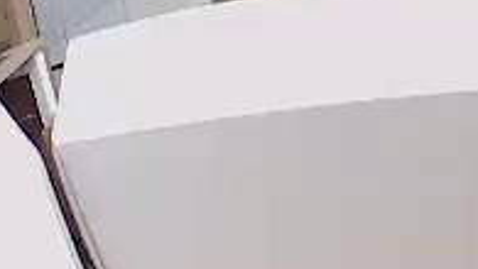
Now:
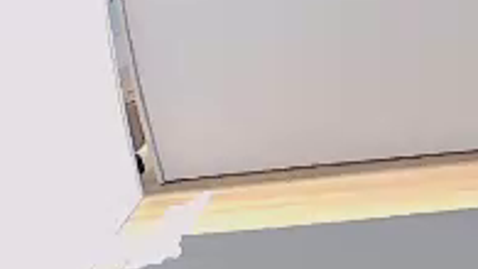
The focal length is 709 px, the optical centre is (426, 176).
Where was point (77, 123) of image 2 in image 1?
out of view
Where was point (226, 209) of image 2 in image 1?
out of view
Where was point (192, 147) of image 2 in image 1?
out of view
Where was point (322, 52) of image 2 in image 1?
[294, 237]
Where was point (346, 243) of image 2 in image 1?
out of view
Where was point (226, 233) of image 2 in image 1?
out of view
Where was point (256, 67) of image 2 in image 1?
[222, 247]
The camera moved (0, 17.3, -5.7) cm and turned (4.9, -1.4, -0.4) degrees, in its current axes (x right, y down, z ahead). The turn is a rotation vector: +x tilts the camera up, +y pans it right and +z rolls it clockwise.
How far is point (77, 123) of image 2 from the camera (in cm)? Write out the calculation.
Match in image 1: out of view, so can't triangulate
Depth by eye ≈ 44.8 cm
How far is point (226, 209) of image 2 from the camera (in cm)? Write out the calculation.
Match in image 1: out of view, so can't triangulate
Depth by eye ≈ 51.2 cm
